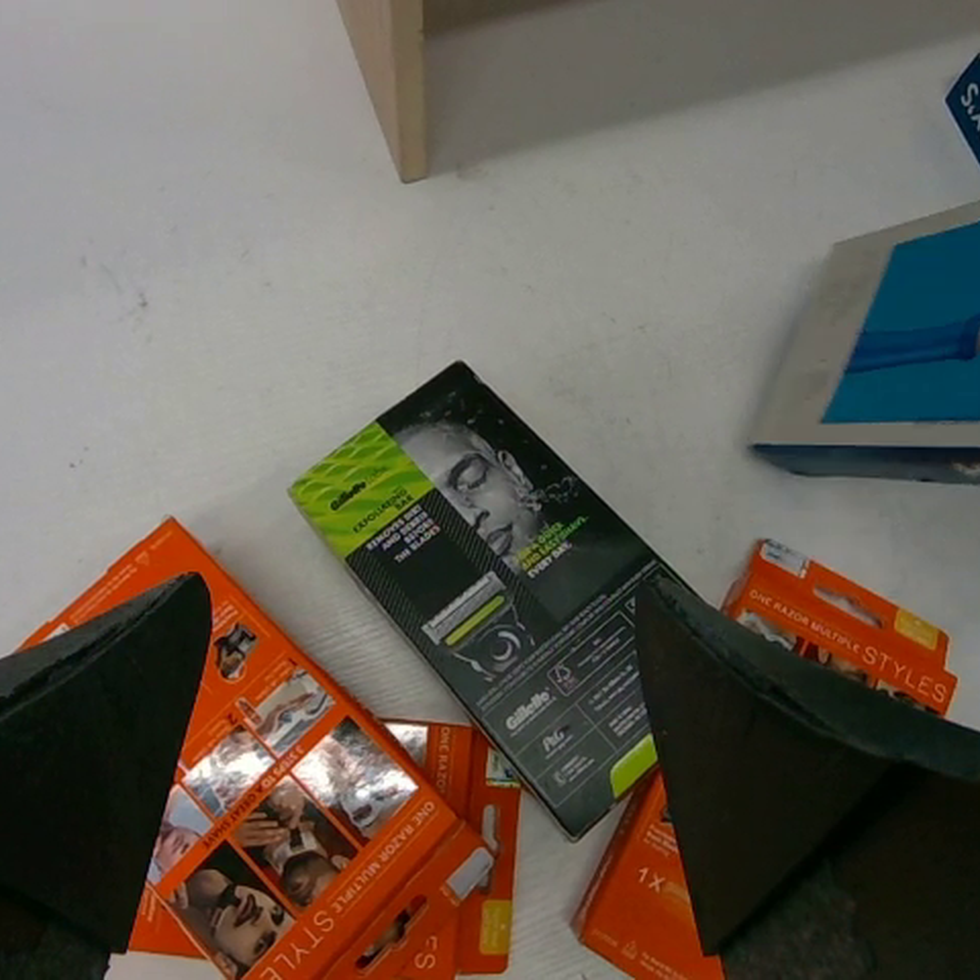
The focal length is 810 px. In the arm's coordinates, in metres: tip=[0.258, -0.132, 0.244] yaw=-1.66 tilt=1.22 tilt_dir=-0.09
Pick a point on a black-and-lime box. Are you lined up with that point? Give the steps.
Black-and-lime box: at (507, 572)
Spot straight below the gripper: (437, 703)
Offset right in the picture: about 0.028 m
Offset up in the picture: about 0.045 m
Picture right, in the arm's axes = (cos(yaw), sin(yaw)) = (cos(-1.66), sin(-1.66)) = (-0.089, -0.996)
Picture up, in the arm's axes = (-sin(yaw), cos(yaw)) = (0.996, -0.089)
Move = offset right * picture right + offset up * picture up = 0.028 * (-0.089, -0.996) + 0.045 * (0.996, -0.089) = (0.042, -0.032) m
Goal = tip + move = (0.258, -0.132) + (0.042, -0.032) = (0.300, -0.164) m
Distance to move = sqrt(0.042^2 + (-0.032)^2) = 0.053 m
Lined up (within 0.02 m)? 0.053 >= 0.02, so no
